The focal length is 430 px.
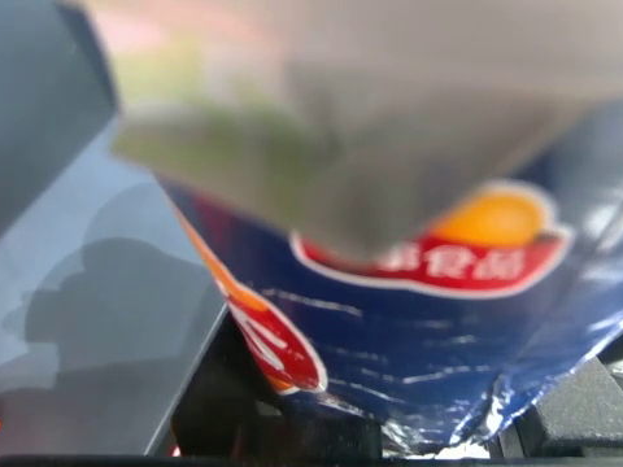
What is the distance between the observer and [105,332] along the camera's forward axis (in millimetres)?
219

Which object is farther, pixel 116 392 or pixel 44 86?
pixel 44 86

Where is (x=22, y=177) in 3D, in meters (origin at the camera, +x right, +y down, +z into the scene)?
(-0.163, -0.032, 0.253)

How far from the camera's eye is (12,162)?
0.256 meters

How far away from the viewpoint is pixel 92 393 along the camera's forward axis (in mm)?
205

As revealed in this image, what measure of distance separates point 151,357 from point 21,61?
8.56 inches

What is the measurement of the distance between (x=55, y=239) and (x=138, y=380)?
91mm

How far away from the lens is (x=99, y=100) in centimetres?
28.7

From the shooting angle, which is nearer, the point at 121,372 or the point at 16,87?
the point at 121,372

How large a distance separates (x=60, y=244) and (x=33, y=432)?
0.094 m

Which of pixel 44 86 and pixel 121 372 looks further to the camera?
pixel 44 86

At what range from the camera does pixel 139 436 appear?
0.653ft

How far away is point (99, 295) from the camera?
0.748 feet

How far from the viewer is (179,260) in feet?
0.805

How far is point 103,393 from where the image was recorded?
0.206 meters

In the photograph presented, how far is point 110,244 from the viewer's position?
243 mm

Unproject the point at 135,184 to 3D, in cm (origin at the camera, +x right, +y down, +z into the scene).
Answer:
(-10.5, -2.9, 26.3)

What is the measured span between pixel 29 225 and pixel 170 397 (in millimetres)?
123

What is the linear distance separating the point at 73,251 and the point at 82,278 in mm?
17

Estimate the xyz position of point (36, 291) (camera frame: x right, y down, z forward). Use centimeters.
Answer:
(-13.8, 2.9, 22.4)

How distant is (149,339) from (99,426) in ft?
0.143
